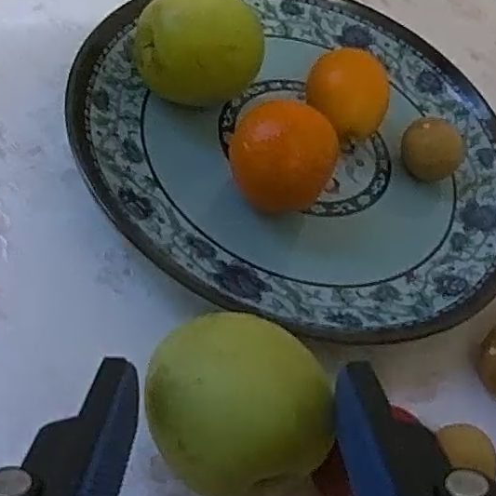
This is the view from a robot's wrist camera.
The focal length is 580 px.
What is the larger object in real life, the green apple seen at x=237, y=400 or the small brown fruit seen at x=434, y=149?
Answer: The green apple.
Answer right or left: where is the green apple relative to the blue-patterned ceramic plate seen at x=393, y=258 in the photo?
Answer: Left.
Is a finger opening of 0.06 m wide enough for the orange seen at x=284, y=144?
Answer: Yes.
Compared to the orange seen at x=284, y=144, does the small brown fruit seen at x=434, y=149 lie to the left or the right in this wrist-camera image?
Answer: Right.
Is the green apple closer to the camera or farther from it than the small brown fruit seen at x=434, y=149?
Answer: Closer.
